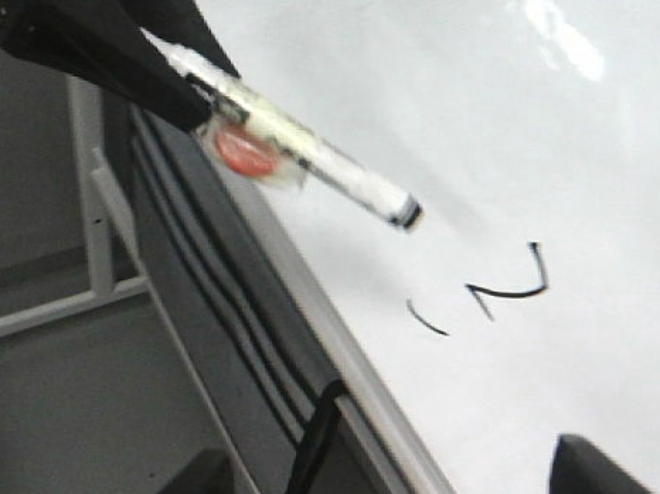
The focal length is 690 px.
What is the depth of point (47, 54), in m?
0.241
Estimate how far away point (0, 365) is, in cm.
120.4
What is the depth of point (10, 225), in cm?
111.8
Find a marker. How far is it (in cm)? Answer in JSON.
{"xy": [240, 104], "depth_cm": 23.9}
